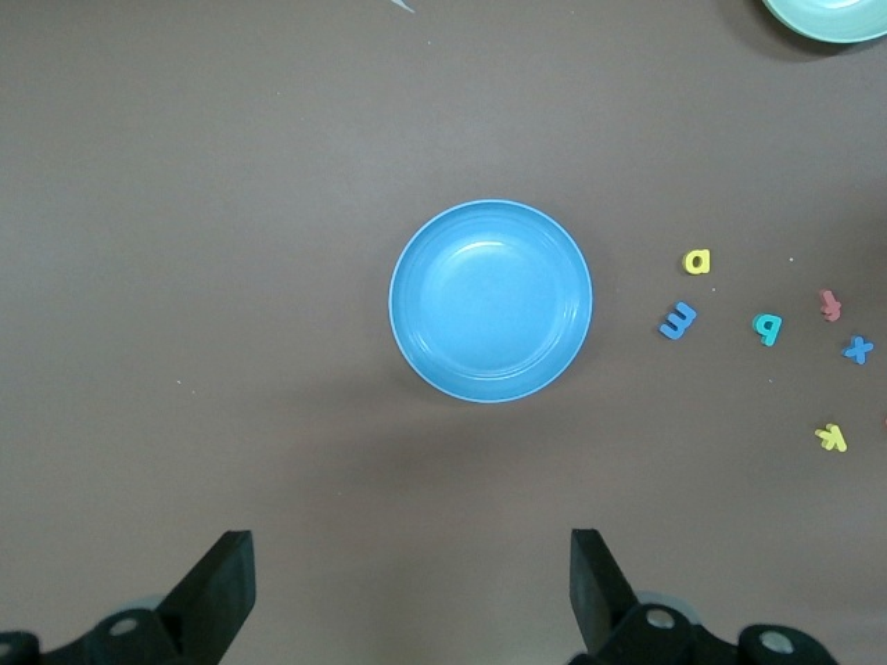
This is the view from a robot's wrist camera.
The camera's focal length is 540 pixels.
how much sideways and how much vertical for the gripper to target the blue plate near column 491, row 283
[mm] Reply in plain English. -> Roughly 53 mm to the right and 84 mm up.
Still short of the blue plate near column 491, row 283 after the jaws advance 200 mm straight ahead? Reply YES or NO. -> YES.
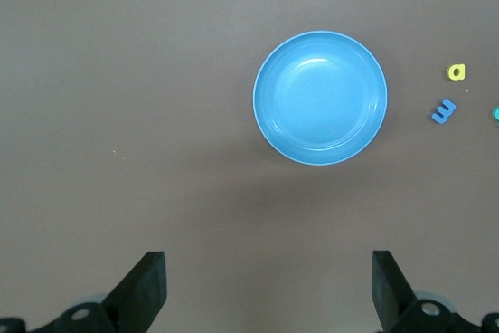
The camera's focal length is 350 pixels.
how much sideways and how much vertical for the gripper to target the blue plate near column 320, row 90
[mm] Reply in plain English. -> Roughly 52 mm to the right and 83 mm up.
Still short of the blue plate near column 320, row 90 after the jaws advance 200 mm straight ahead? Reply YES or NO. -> YES.
